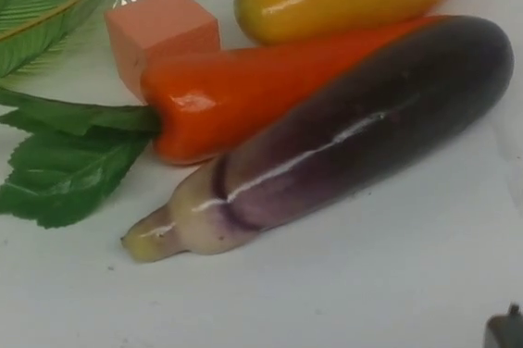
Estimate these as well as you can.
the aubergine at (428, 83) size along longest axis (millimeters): 163
